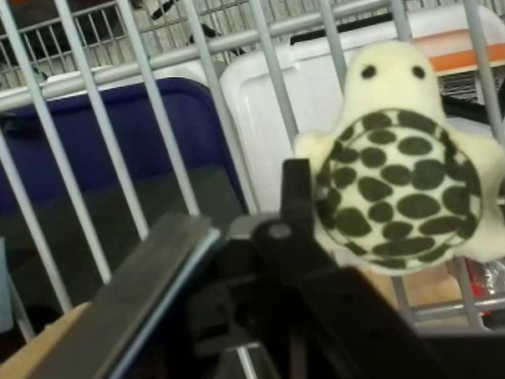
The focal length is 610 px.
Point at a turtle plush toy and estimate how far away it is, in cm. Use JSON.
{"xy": [410, 174], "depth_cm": 15.9}
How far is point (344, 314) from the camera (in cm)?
9.9
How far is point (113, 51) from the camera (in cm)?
96.6
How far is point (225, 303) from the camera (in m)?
0.107
